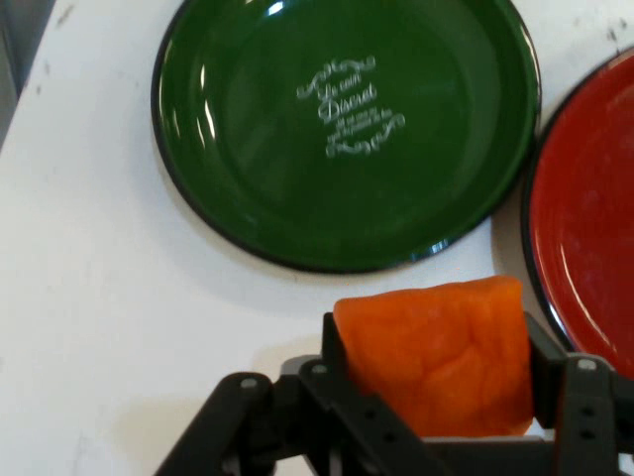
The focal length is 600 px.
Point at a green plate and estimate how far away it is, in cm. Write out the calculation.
Location: (340, 134)
Endpoints: (156, 135), (533, 135)
Size in the image = 533 - 156 = 377 px
Real size ≈ 21.3 cm
Distance = focal length * real size / size in the image = 600 * 21.3 / 377 = 33.9 cm
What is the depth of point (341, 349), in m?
0.153
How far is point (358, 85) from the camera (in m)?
0.378
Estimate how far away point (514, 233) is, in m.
0.352
